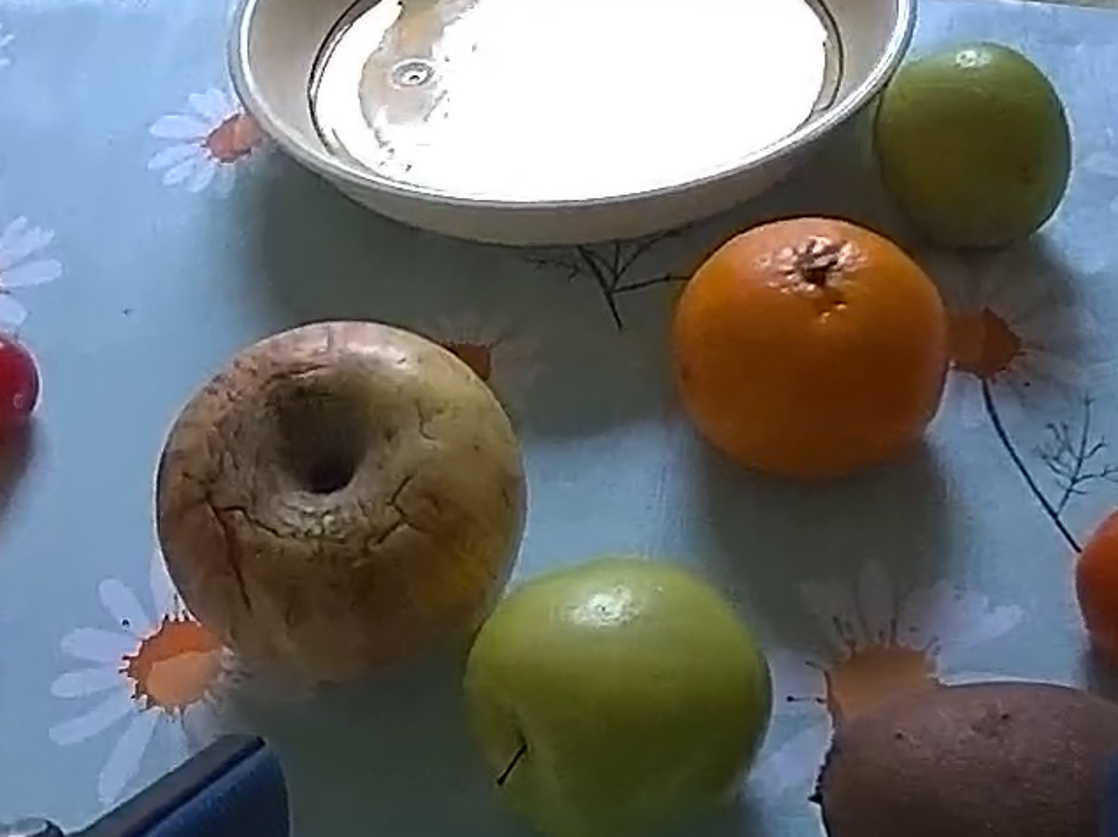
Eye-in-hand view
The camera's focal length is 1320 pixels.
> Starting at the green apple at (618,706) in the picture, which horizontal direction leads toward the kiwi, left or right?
right
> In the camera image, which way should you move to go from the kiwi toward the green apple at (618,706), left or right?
left
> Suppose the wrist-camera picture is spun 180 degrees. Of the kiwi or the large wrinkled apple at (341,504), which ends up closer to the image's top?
the kiwi
